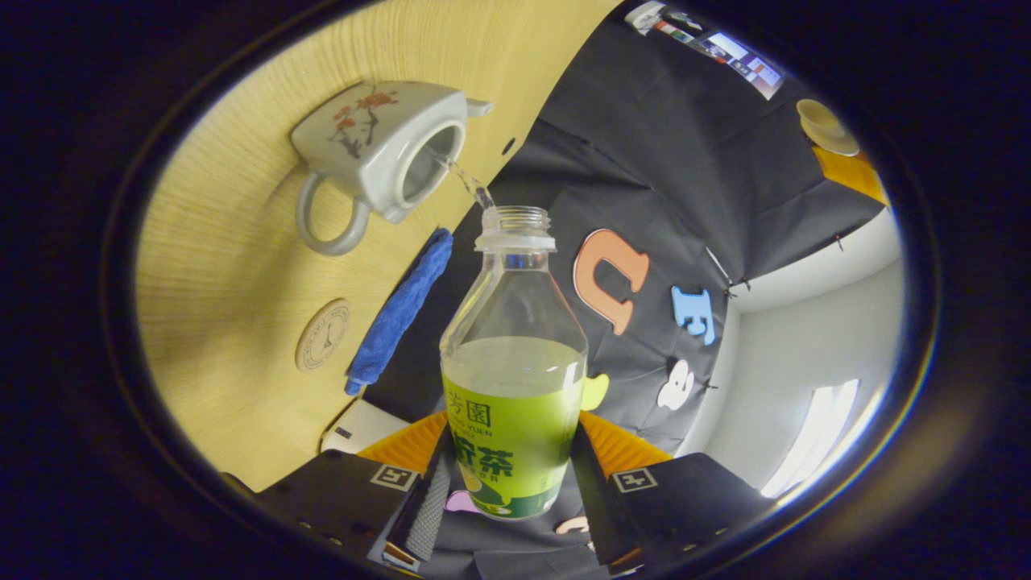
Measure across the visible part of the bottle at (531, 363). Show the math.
Real size ≈ 6.0 cm
Opposite edges: (441, 363), (585, 363)
Size in the image = 585 − 441 = 144 px
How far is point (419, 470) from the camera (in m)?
0.073
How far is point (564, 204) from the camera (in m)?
0.795
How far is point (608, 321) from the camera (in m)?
0.809
